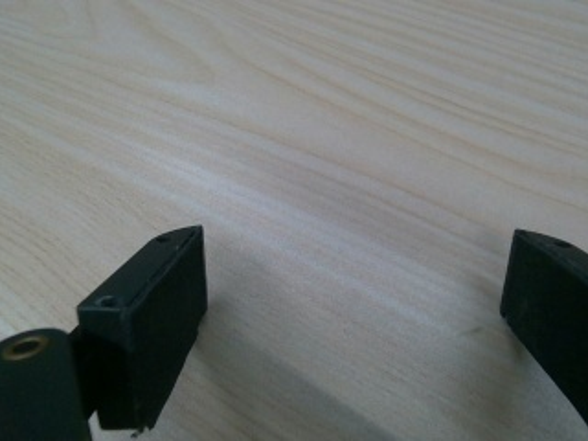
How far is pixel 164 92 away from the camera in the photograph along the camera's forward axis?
144 mm

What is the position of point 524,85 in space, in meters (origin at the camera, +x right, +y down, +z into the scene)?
(0.083, -0.049, 0.138)

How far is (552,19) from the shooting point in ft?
0.51

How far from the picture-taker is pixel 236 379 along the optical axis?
96 millimetres

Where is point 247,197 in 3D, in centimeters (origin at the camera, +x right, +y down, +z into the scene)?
(-1.4, -0.7, 12.1)

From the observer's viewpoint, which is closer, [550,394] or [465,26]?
[550,394]

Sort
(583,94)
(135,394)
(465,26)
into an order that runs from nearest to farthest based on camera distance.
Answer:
1. (135,394)
2. (583,94)
3. (465,26)

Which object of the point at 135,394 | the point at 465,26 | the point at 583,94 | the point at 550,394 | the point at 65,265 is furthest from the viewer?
the point at 465,26

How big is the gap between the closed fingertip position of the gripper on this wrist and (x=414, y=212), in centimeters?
2.3

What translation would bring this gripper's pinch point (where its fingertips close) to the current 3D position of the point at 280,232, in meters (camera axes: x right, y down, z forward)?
(-0.019, -0.003, 0.003)

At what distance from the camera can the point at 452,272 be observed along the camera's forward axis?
106 millimetres

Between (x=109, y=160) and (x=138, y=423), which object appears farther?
(x=109, y=160)

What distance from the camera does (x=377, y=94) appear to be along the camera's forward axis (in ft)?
0.46

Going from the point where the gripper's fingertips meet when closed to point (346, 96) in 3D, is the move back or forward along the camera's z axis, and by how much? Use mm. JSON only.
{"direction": "forward", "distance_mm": 28}

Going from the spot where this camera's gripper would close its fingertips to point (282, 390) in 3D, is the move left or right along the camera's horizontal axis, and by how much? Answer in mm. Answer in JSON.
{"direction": "left", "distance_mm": 18}

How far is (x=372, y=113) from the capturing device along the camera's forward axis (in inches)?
5.34

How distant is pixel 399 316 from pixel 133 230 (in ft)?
0.26

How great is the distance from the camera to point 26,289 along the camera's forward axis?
11.0cm

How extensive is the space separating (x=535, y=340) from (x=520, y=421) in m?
0.03

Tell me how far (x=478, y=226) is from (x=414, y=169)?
0.085 ft

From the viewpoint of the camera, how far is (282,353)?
0.323 ft

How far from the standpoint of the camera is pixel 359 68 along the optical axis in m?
0.15

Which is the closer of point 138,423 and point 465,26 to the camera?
point 138,423

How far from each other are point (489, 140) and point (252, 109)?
8.0 centimetres

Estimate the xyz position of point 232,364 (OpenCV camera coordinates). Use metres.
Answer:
(-0.015, 0.035, 0.098)

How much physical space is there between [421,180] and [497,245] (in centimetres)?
2.9
